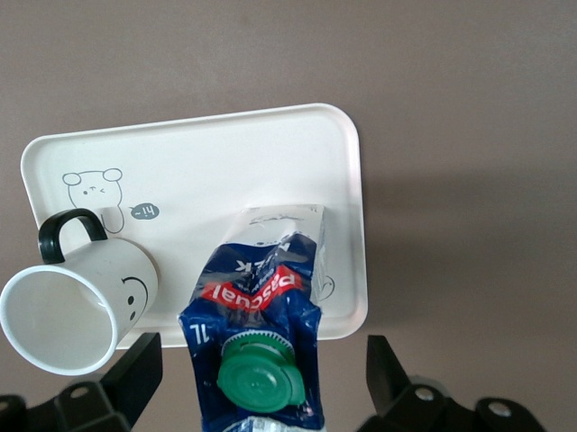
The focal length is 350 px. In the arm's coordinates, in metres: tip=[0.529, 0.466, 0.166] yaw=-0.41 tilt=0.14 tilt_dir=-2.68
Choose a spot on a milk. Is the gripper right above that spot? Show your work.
Milk: at (258, 307)
Going straight down, the gripper lands at: (267, 344)
Gap right in the image ≈ -0.003 m
Gap up in the image ≈ 0.020 m
Image right, in the arm's axes = (cos(yaw), sin(yaw)) = (cos(-0.41), sin(-0.41)) = (0.917, -0.399)
Image up, in the arm's axes = (-sin(yaw), cos(yaw)) = (0.399, 0.917)
Move = gap right × image right + gap up × image up = -0.003 × (0.917, -0.399) + 0.020 × (0.399, 0.917) = (0.005, 0.020) m
New position = tip + move = (0.529, 0.466) + (0.005, 0.020) = (0.534, 0.486) m
Length of the move = √(0.005² + 0.020²) = 0.021 m
Lined up (within 0.02 m)? 0.021 ≥ 0.02, so no
